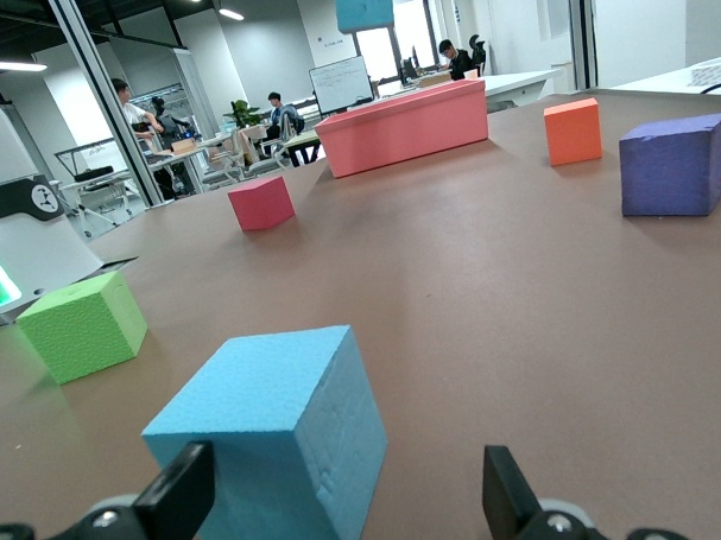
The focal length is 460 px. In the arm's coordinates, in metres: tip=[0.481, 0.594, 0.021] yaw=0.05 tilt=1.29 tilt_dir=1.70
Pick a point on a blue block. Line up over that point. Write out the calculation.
Blue block: pixel (283, 406)
Spot straight below the gripper: (352, 453)
Gap right in the picture: about -0.012 m
Gap up in the picture: about -0.008 m (as if seen from straight overhead; perspective puts the point's pixel above the landing spot)
Picture right, in the arm's axes = (cos(yaw), sin(yaw)) = (cos(0.05), sin(0.05)) = (0.999, 0.050)
Picture up, in the arm's axes = (-sin(yaw), cos(yaw)) = (-0.050, 0.999)
Move = gap right * picture right + gap up * picture up = -0.012 * (0.999, 0.050) + (-0.008) * (-0.050, 0.999) = (-0.012, -0.009) m
Goal = tip + move = (0.481, 0.594) + (-0.012, -0.009) = (0.469, 0.585) m
Length of the move = sqrt((-0.012)^2 + (-0.009)^2) = 0.015 m
Lined up before the move (within 0.02 m)? 0.015 < 0.02, so yes
